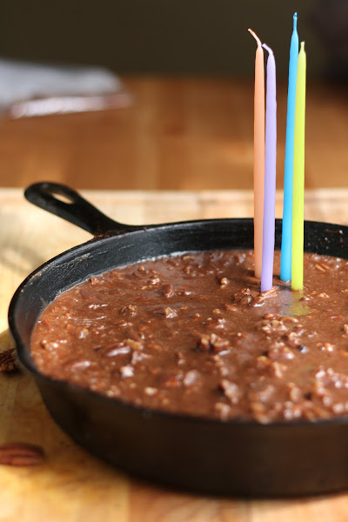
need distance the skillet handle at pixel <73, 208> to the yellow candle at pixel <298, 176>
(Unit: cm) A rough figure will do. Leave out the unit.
15
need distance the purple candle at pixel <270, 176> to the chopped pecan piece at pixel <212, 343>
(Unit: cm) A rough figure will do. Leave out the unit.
10
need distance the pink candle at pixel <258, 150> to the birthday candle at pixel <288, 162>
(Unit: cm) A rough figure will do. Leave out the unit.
2
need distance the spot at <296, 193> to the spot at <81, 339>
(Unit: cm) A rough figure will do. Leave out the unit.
14
